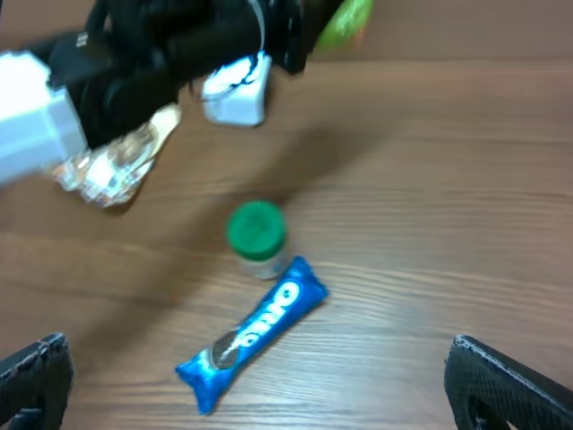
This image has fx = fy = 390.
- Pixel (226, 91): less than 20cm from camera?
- No
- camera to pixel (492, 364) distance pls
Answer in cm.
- 8.1cm
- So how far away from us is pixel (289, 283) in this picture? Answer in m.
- 0.439m
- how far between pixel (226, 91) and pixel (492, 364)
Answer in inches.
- 21.4in
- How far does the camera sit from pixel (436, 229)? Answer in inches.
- 19.6in
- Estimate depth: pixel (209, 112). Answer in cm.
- 60.9cm
